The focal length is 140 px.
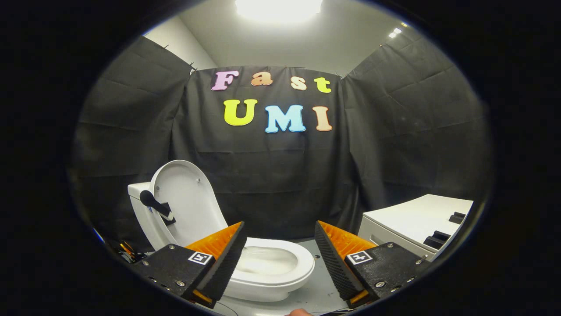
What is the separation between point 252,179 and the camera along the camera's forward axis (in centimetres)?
113.2

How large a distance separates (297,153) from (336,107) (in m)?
0.693

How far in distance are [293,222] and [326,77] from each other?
70.67 inches

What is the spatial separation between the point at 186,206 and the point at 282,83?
1510mm

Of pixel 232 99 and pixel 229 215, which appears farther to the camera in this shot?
pixel 232 99

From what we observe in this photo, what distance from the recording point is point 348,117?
115.5 centimetres

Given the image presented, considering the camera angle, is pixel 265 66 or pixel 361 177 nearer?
pixel 361 177

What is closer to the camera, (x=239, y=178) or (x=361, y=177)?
(x=361, y=177)

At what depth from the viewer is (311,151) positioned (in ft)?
4.007

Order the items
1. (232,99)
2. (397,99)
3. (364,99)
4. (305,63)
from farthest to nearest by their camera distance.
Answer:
1. (305,63)
2. (232,99)
3. (364,99)
4. (397,99)

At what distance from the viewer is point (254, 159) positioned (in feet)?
3.814

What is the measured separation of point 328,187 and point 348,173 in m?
0.227

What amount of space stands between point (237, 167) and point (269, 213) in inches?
19.80

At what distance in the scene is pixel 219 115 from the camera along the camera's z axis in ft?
3.863

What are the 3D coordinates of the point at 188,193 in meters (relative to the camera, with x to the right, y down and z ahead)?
(-0.361, 0.128, 0.442)

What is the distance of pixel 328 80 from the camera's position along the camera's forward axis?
1341 mm

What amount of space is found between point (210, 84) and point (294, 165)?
4.452 feet

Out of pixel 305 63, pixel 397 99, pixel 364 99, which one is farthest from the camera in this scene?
pixel 305 63

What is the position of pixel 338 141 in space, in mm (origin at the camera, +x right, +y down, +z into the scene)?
(493, -235, 1241)

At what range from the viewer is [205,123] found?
112.8 cm

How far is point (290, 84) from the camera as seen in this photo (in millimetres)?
1311

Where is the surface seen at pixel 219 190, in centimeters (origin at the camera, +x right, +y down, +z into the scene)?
(-53.6, 24.9, 108.4)

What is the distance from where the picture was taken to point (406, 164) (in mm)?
673
